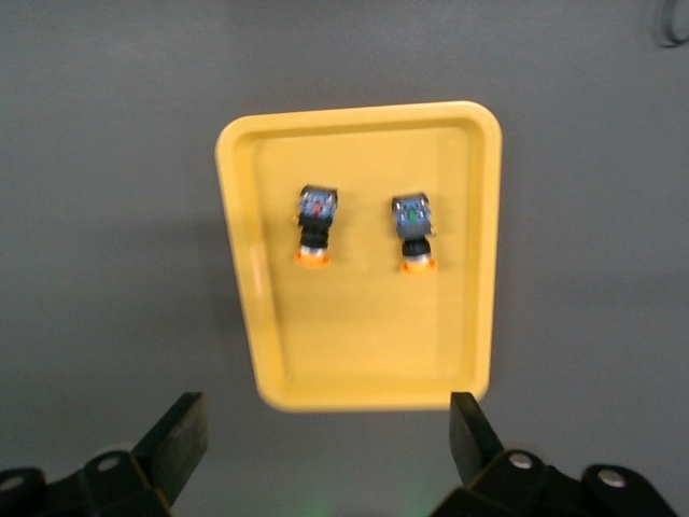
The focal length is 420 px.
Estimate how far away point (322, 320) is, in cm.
48.6
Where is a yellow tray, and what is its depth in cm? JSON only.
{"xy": [352, 334], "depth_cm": 49.0}
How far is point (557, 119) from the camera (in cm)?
39.5
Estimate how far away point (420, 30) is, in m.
0.376
